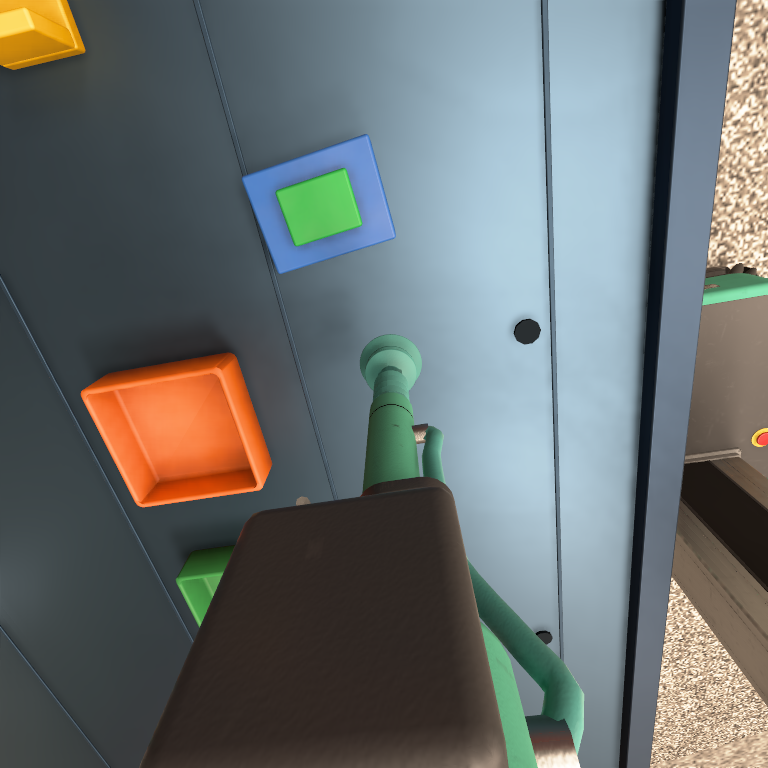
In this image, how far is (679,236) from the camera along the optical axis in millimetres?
291

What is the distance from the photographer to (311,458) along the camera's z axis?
38.6 cm

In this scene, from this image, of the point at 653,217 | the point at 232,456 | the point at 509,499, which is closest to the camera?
the point at 653,217

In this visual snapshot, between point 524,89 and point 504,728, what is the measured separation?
0.32 meters

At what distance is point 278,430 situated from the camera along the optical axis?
0.38 metres

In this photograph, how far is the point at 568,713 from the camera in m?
0.07

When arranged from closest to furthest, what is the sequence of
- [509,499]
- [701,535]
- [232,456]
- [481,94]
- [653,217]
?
1. [481,94]
2. [653,217]
3. [232,456]
4. [509,499]
5. [701,535]

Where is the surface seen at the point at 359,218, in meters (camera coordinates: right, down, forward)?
(-0.015, -0.100, 0.264)

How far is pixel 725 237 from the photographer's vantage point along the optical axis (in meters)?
1.06

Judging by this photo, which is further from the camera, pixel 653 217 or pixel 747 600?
pixel 747 600

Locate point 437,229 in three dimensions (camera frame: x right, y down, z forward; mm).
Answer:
(38, -109, 308)

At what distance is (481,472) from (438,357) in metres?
0.12

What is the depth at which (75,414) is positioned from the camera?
0.37 meters

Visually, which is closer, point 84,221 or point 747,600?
point 84,221

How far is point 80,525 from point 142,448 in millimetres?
126

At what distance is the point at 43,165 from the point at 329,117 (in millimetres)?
196

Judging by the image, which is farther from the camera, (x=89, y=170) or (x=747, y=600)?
(x=747, y=600)

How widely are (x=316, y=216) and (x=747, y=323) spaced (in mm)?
982

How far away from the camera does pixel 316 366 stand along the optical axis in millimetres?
351

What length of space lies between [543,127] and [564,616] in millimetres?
460

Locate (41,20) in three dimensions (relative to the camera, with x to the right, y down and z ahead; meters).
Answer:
(-0.183, -0.194, 0.234)

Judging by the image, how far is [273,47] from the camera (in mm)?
266

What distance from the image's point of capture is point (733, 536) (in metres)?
0.79
